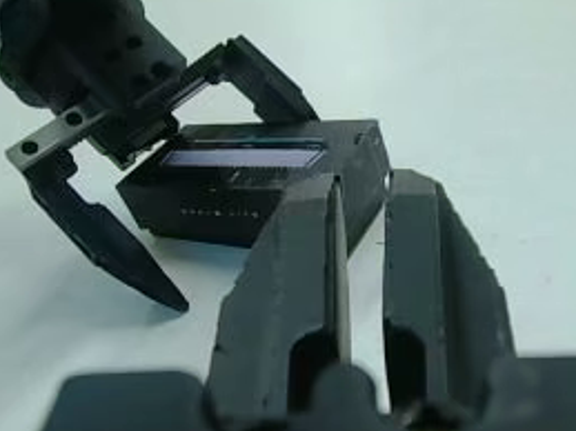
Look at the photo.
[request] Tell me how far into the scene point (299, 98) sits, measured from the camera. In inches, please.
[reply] approx. 12.0 inches
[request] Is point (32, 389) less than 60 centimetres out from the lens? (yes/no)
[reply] yes
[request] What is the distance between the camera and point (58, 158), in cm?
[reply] approx. 28.1 centimetres
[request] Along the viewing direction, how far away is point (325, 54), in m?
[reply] approx. 0.460 metres
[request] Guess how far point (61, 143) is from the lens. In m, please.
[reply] approx. 0.281 metres
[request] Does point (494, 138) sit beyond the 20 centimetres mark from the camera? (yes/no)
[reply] yes
